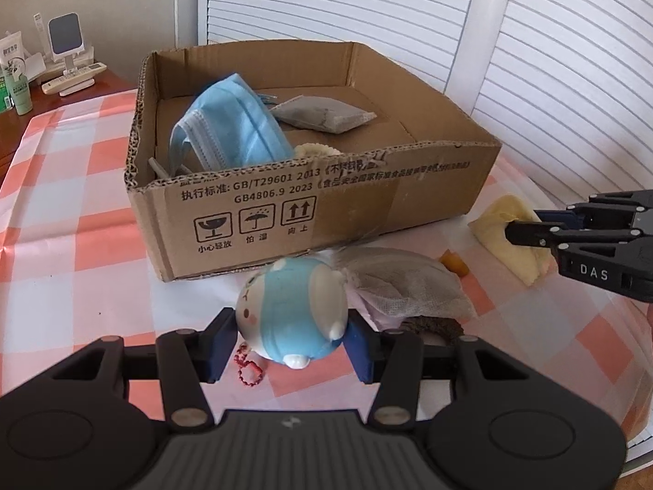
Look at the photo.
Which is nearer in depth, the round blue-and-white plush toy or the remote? the round blue-and-white plush toy
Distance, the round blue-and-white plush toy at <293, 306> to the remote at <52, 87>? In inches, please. roughly 25.3 inches
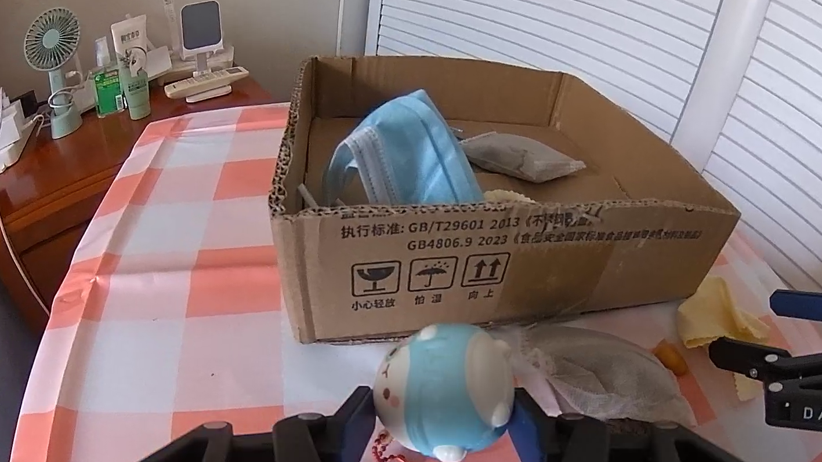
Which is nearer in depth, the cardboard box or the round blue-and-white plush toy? the round blue-and-white plush toy
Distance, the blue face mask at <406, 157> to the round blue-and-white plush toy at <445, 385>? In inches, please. roughly 4.5 inches
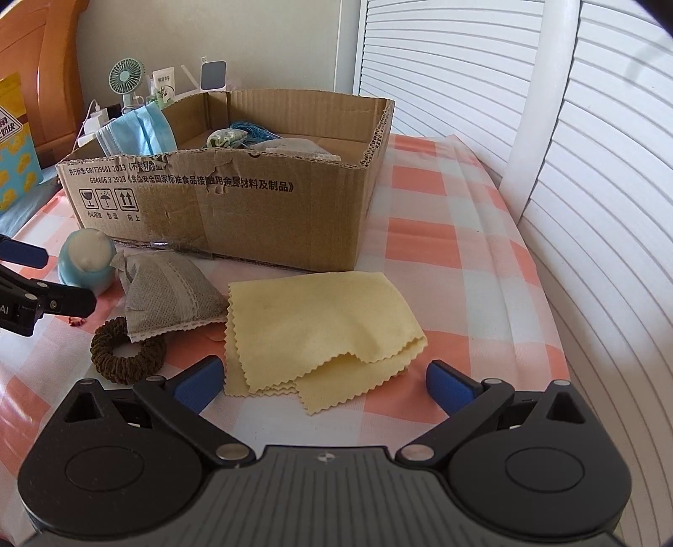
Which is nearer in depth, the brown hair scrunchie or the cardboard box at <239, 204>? the brown hair scrunchie
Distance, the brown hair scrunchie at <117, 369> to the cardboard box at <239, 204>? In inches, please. roughly 4.4 inches
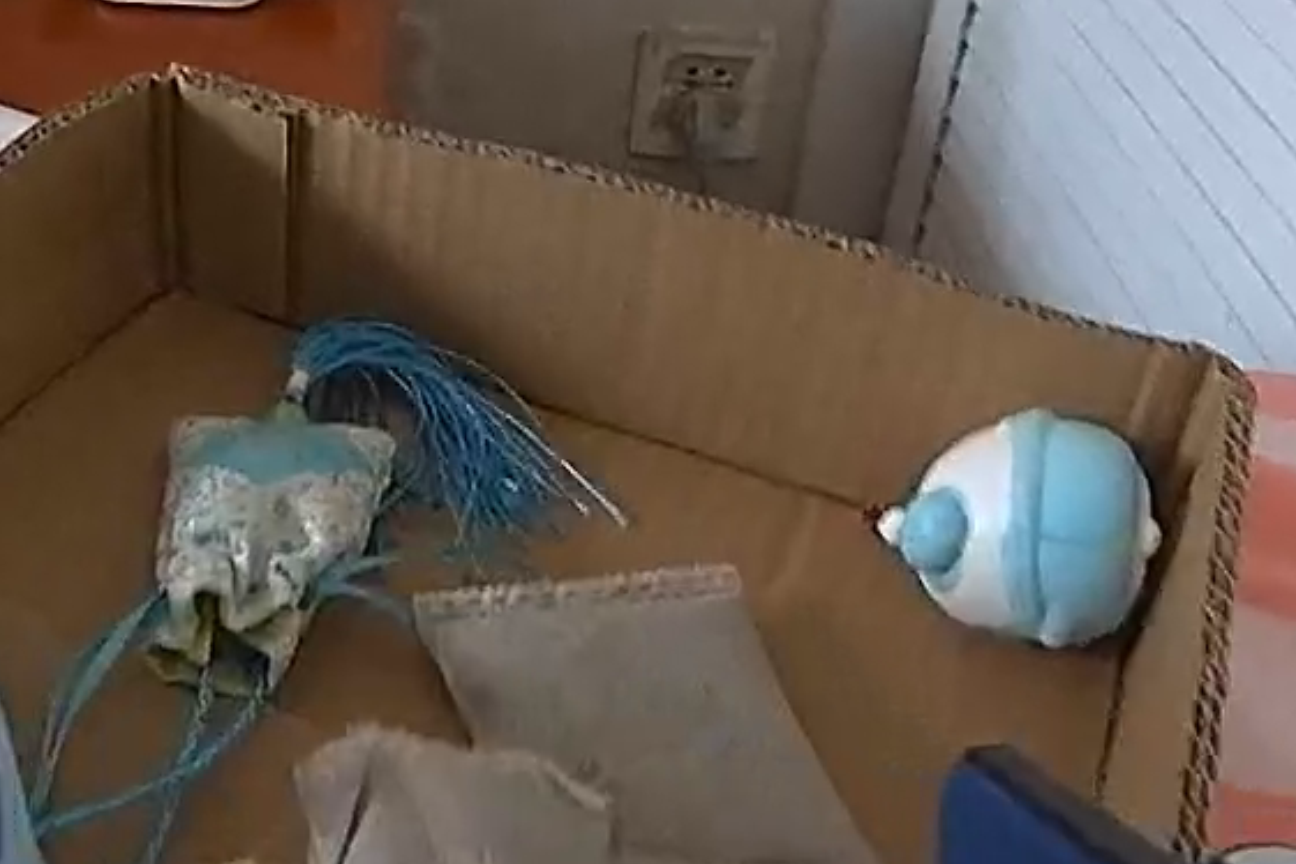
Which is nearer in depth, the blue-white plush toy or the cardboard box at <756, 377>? the blue-white plush toy
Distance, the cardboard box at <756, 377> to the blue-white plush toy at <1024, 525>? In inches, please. roughly 3.0 inches
